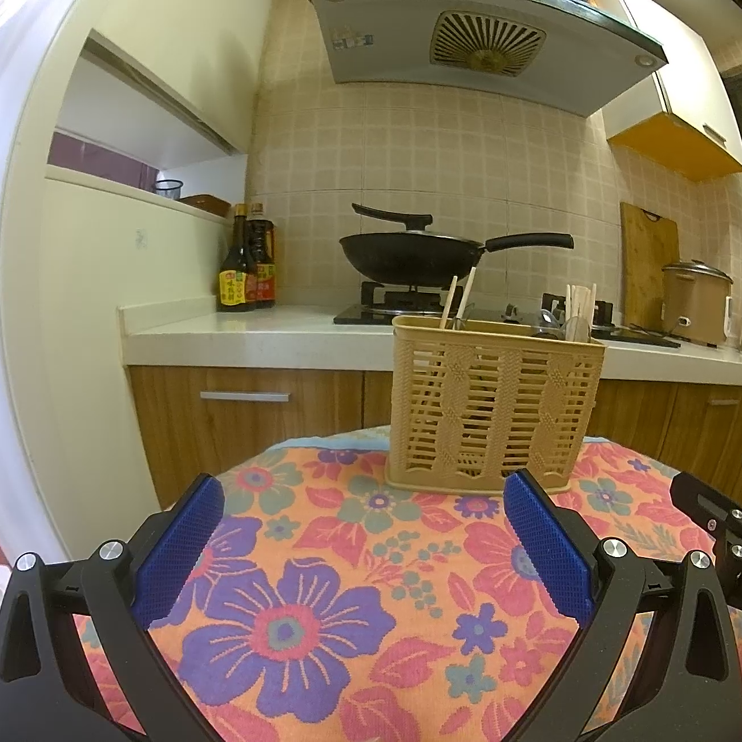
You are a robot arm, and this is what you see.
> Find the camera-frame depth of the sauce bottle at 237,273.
778 mm
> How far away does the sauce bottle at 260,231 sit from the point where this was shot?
870 mm
